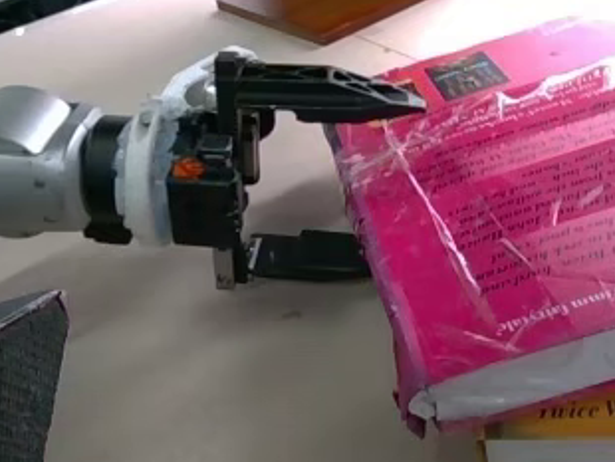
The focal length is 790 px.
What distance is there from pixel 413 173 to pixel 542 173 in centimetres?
4.6

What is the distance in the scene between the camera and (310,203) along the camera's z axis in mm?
379

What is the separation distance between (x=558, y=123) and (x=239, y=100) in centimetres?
11.9

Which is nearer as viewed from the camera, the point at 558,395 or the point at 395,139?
the point at 558,395

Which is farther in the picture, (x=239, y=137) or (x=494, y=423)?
(x=239, y=137)

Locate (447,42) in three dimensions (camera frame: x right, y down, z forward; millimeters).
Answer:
(89, -121, 506)

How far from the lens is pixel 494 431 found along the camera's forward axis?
0.222 meters

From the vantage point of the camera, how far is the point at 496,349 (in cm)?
20.9

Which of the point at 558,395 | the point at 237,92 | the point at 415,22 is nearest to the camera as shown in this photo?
the point at 558,395

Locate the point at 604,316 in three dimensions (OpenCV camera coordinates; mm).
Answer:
(78, 22, 209)

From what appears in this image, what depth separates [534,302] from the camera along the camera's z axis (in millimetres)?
219

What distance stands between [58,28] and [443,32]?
397mm

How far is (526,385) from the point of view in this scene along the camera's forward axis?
0.210 m

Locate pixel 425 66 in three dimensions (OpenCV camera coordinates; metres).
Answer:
(0.053, -0.074, 0.354)

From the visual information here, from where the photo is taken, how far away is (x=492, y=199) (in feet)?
0.853

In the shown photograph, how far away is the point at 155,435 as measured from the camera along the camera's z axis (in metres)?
0.277

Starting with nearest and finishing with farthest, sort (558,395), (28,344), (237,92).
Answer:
1. (28,344)
2. (558,395)
3. (237,92)

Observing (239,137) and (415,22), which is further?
(415,22)

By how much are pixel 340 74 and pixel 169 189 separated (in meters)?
0.080

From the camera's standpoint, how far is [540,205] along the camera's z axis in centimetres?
25.1

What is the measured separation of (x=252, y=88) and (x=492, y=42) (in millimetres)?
125

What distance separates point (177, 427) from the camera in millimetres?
278

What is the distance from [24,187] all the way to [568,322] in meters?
0.209
